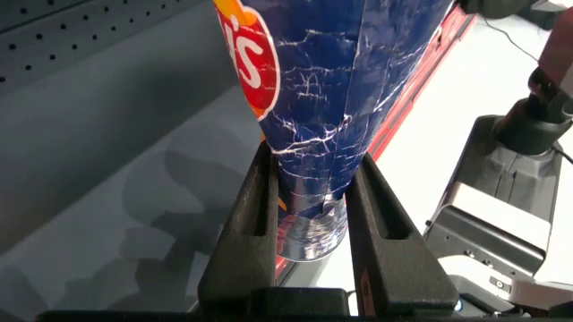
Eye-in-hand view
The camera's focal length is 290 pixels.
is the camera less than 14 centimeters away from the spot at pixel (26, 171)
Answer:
Nope.
